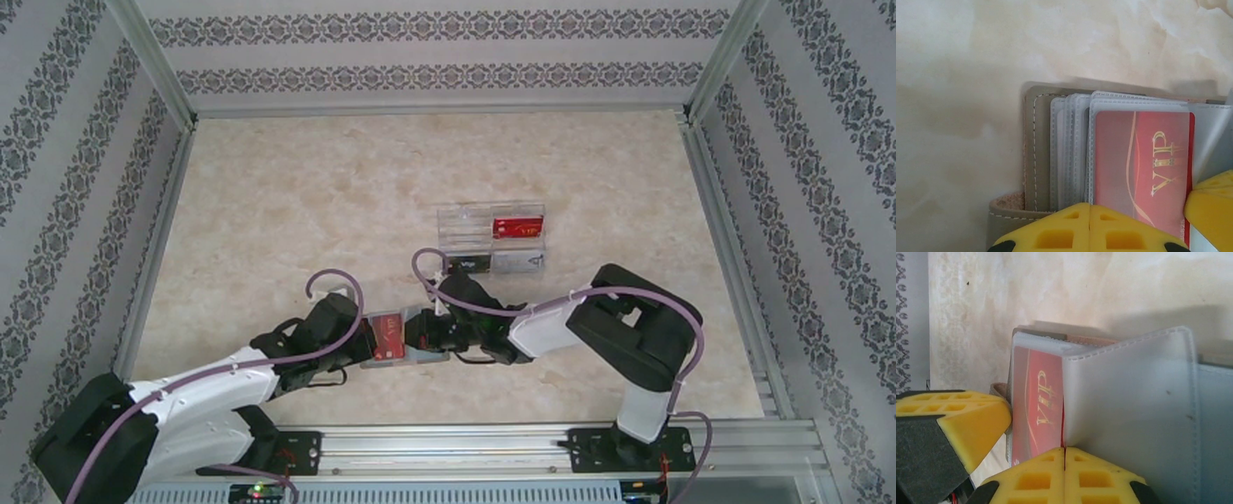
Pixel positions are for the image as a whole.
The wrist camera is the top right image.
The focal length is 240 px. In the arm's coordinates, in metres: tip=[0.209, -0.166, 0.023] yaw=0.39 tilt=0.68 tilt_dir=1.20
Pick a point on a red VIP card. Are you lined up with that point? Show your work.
Red VIP card: at (1141, 163)
Going straight down, the gripper lands at: (1075, 207)
Gap right in the picture ~ 0.024 m
Gap up in the picture ~ 0.019 m
Picture right, in the arm's axes = (cos(yaw), sin(yaw)) = (cos(0.39), sin(0.39)) = (0.925, 0.380)
Picture up, in the arm's axes = (-sin(yaw), cos(yaw)) = (-0.380, 0.925)
Move = gap right * picture right + gap up * picture up = 0.024 * (0.925, 0.380) + 0.019 * (-0.380, 0.925) = (0.015, 0.027) m
New position = tip + move = (0.209, -0.166) + (0.015, 0.027) = (0.224, -0.139) m
Distance to move = sqrt(0.015**2 + 0.027**2) = 0.031 m
Lined up (within 0.02 m)? 0.031 >= 0.02, so no
